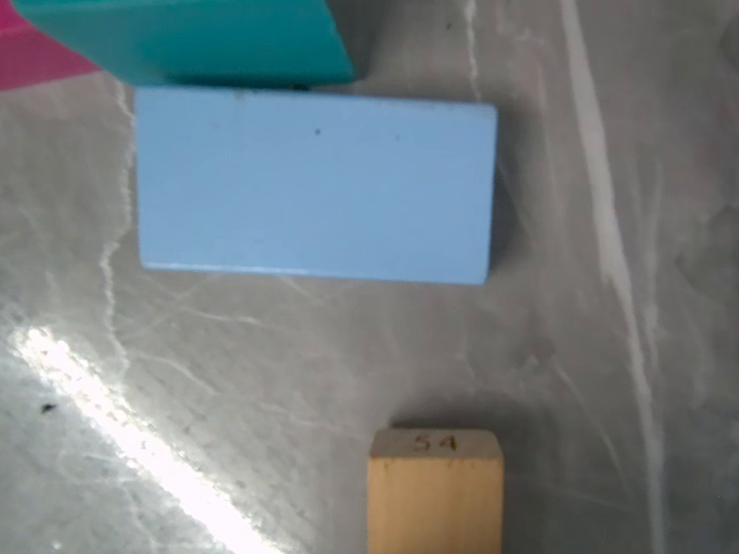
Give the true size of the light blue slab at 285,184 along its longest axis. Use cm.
6.1 cm
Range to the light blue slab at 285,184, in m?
0.076 m
